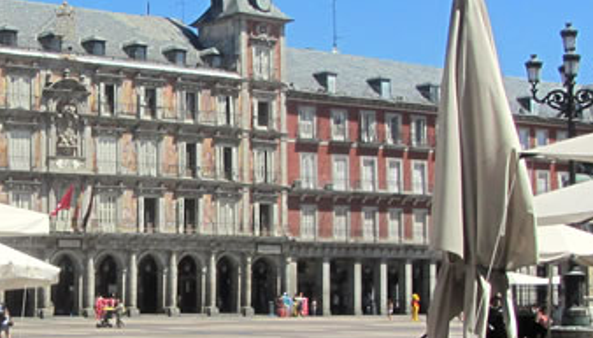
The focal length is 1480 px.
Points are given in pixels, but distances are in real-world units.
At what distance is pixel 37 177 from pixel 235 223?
10558 millimetres

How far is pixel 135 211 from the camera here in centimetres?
6620

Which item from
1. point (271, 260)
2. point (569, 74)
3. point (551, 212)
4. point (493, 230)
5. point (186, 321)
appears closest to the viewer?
point (493, 230)

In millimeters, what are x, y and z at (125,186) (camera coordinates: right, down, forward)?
(-7649, 791, 65940)

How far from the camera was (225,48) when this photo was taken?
2789 inches

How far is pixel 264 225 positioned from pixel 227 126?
16.9 ft

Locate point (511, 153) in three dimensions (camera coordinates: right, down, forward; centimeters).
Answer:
(141, -11, 983)

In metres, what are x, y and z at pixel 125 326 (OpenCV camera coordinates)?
(-5.99, 5.53, 51.85)

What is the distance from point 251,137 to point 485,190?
60250 mm

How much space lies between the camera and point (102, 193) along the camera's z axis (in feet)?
214

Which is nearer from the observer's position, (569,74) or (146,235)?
(569,74)

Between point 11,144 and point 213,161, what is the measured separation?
10.4 m

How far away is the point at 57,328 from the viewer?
4942 cm

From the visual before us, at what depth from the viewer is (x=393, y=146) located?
75823mm

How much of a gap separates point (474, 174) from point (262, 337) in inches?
1243

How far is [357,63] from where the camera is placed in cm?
7884

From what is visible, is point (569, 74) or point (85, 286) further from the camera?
point (85, 286)

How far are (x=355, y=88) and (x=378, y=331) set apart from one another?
30966mm

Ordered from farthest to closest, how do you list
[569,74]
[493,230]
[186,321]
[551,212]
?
[186,321] → [569,74] → [551,212] → [493,230]

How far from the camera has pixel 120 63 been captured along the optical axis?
6597 cm

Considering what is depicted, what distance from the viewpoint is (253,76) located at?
231 feet

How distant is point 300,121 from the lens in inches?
2845

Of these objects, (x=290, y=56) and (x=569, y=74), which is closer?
(x=569, y=74)
